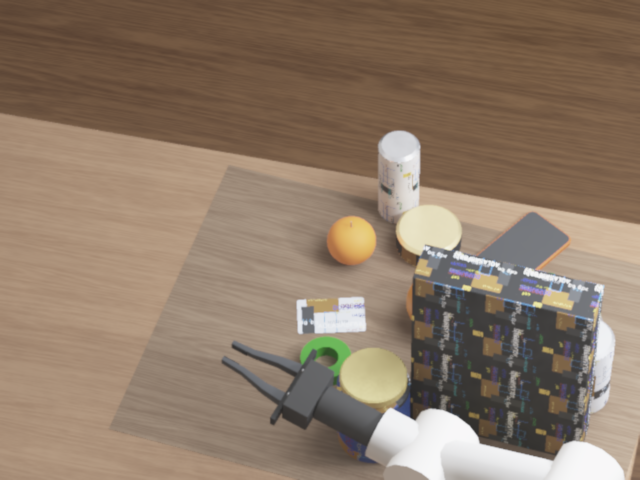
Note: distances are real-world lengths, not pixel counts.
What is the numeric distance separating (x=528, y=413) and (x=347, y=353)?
262 mm

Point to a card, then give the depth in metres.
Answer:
[331, 315], 3.458 metres

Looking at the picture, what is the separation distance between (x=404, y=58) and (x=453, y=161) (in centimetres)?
25.0

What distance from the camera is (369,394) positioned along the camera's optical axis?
322.1 cm

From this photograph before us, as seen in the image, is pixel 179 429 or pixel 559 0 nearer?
pixel 179 429

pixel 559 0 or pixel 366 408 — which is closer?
pixel 366 408

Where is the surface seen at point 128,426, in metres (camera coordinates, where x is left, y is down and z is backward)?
(0.238, 0.232, -3.357)

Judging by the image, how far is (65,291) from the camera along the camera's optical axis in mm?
3491

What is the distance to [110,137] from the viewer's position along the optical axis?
365.3cm

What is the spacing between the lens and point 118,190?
359.5 cm

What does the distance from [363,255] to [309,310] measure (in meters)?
0.100

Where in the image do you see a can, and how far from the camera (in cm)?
(398,174), 346.6 cm

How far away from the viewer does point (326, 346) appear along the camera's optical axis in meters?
3.405

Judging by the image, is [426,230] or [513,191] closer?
[426,230]

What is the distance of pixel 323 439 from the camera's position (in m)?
3.341

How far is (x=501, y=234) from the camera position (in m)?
3.528

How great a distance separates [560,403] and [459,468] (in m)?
0.237

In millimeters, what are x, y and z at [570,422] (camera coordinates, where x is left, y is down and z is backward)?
(-302, 220, -3256)

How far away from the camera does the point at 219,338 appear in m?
3.440
